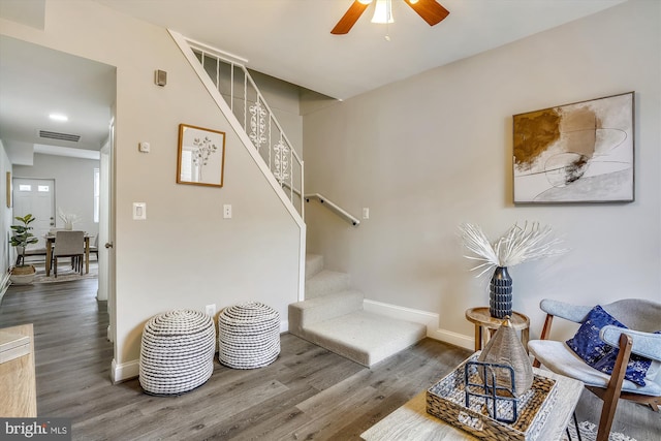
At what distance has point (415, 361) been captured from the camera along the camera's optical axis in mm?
2648

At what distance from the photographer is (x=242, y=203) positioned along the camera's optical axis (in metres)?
2.90

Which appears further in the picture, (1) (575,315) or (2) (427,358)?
(2) (427,358)

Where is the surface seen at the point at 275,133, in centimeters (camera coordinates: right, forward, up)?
(-73, 418, 114)

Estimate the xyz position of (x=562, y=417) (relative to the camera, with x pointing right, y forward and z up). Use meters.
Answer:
(0.89, 1.22, -0.76)

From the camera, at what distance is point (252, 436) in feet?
5.71

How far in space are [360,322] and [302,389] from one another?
3.78 ft

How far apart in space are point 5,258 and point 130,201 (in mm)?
5149

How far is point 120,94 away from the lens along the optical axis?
225 centimetres

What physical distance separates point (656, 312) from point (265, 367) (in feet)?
8.51

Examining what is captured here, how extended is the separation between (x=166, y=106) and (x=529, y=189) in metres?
2.87

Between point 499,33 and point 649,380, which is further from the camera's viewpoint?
point 499,33

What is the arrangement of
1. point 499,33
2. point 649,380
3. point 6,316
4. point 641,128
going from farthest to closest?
1. point 6,316
2. point 499,33
3. point 641,128
4. point 649,380

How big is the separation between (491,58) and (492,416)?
2697mm

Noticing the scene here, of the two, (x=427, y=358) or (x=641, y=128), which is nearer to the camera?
(x=641, y=128)

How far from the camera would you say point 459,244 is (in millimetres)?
2891

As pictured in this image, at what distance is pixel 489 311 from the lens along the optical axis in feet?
7.95

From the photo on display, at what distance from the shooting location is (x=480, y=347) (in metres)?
2.35

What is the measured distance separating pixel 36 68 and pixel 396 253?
336 cm

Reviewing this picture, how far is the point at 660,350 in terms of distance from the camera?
5.07 ft

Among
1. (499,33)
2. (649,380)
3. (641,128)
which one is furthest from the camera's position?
(499,33)

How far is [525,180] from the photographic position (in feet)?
8.13

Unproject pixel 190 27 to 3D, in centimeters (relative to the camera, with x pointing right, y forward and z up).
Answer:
(-106, 241, 147)
